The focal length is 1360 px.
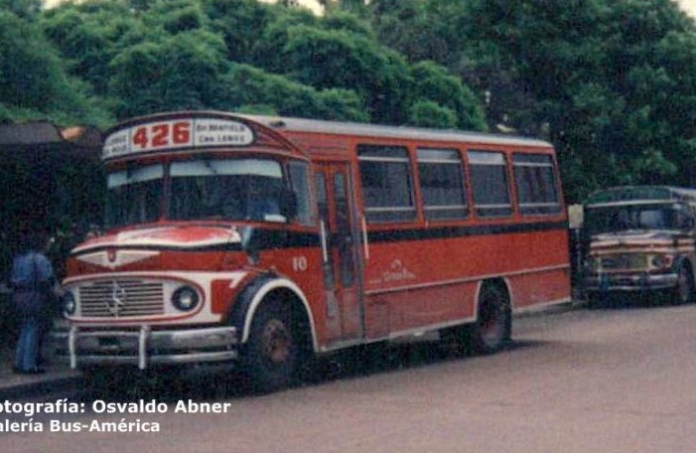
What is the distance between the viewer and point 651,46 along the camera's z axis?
36658mm

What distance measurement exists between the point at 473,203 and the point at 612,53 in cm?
1929

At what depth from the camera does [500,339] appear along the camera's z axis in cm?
1908

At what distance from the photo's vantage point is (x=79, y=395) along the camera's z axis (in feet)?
47.8

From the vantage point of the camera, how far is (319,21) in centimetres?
3563

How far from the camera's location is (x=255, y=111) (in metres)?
28.3

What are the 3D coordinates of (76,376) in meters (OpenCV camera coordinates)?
(-3.07, 1.69, 15.43)

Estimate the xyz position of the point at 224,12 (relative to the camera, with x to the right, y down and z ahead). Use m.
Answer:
(-3.50, -6.08, 38.70)

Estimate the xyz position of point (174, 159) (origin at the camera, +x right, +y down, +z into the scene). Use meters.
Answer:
(-1.86, -0.72, 14.57)

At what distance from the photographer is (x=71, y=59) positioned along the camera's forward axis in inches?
1266

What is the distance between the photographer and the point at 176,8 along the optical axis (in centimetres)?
3701

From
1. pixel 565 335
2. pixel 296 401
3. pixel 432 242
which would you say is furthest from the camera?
pixel 565 335

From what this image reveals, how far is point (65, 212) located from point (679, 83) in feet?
75.8

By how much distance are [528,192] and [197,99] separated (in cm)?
1105

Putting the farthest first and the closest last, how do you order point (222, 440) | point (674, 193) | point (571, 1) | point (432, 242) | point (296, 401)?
1. point (571, 1)
2. point (674, 193)
3. point (432, 242)
4. point (296, 401)
5. point (222, 440)

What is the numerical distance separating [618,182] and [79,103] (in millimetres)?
18300

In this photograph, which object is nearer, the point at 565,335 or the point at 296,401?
the point at 296,401

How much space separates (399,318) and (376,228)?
3.95ft

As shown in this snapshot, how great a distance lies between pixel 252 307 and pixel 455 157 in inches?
216

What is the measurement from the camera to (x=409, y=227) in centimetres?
1671

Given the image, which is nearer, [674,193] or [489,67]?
[674,193]

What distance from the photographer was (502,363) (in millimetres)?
17152

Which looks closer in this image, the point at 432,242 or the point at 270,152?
the point at 270,152
